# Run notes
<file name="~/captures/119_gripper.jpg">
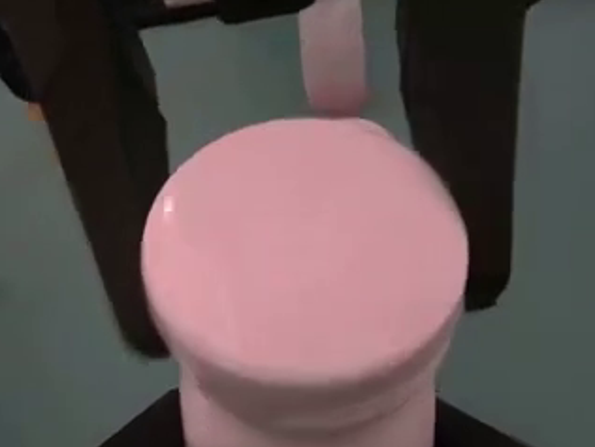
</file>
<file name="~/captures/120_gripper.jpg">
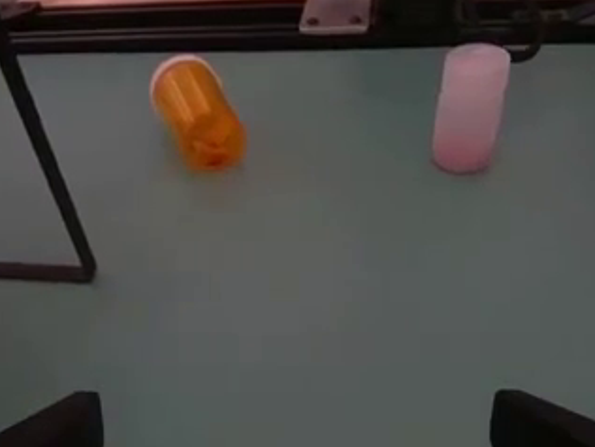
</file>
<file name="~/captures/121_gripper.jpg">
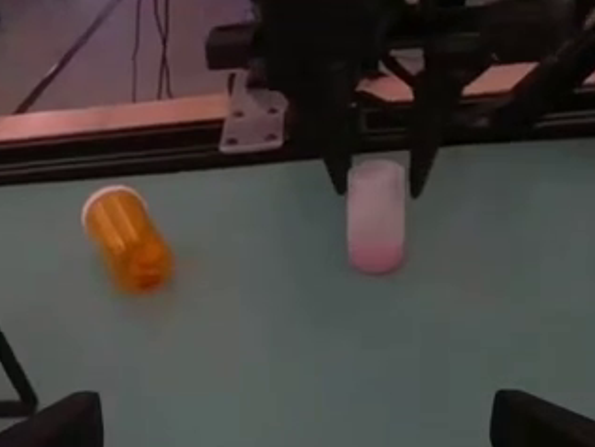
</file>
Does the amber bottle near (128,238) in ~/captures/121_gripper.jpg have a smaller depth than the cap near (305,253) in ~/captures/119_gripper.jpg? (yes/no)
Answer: No.
